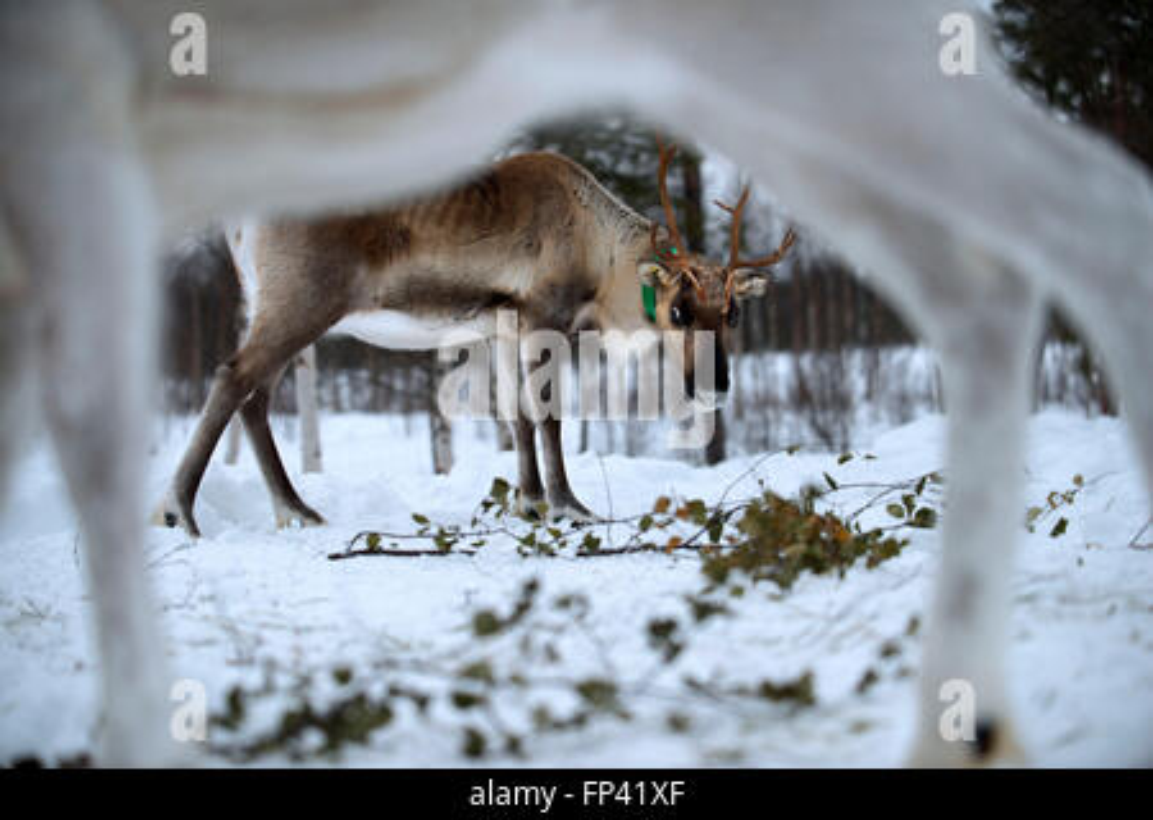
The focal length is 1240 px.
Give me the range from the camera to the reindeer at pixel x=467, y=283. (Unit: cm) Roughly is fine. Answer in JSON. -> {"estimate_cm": 345}
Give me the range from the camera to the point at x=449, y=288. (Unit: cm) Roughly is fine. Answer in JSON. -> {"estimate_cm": 341}
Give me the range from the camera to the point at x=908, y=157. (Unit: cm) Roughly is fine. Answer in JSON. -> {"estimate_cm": 173}
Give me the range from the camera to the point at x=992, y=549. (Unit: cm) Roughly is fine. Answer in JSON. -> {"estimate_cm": 175}
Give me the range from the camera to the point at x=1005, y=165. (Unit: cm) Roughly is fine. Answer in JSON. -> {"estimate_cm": 174}
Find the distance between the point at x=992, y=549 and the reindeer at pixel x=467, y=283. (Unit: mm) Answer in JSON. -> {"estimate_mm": 1997}
